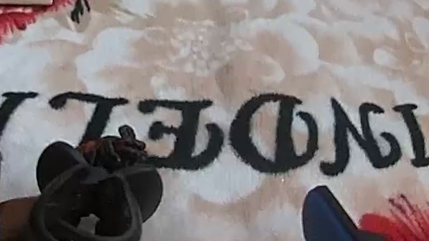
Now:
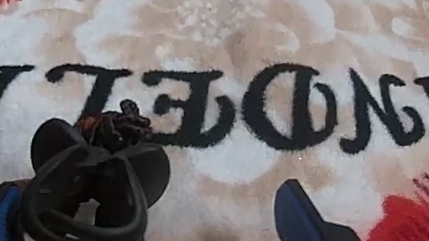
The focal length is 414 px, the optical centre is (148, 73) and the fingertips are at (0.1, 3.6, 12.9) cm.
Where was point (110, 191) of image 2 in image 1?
[109, 207]
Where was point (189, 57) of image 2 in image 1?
[181, 86]
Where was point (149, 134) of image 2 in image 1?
[144, 157]
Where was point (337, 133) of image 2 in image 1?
[318, 157]
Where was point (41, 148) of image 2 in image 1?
[46, 168]
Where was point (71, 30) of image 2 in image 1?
[72, 60]
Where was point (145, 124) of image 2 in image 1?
[141, 147]
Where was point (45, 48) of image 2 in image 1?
[48, 76]
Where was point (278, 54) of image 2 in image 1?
[264, 84]
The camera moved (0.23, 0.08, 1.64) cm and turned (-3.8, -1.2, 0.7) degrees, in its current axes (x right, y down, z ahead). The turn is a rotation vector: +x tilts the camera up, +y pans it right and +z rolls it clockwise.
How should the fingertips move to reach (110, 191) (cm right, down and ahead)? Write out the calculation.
In image 1: (109, 207)
Lens distortion: too large to triangulate
Depth by eye ≈ 11.5 cm
Right of the camera = (x - centre x) × depth / focal length = (110 - 148) × 11.5 / 414 = -1.1 cm
Down from the camera = (y - centre y) × depth / focal length = (191 - 73) × 11.5 / 414 = 3.3 cm
Offset = (right, down, depth) - fingertips = (-1.1, 3.3, 11.5) - (0.1, 3.6, 12.9) = (-1.2, -0.3, -1.4) cm
If I closed now, would that point be between the fingertips? yes
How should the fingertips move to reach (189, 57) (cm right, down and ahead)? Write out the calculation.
In image 1: (181, 86)
Lens distortion: small
Corrected for the turn = (181, 86) rotated by (3.8, 1.2, -0.7) degrees = (190, 58)
Parallax in x = 190 - 189 = 1 px, too small to triangulate
Depth by eye ≈ 20.7 cm
Right of the camera = (x - centre x) × depth / focal length = (189 - 148) × 20.7 / 414 = 2.0 cm
Down from the camera = (y - centre y) × depth / focal length = (57 - 73) × 20.7 / 414 = -0.8 cm
Offset = (right, down, depth) - fingertips = (2.0, -0.8, 20.7) - (0.1, 3.6, 12.9) = (1.9, -4.4, 7.8) cm
If I closed now, would that point be between the fingertips? no
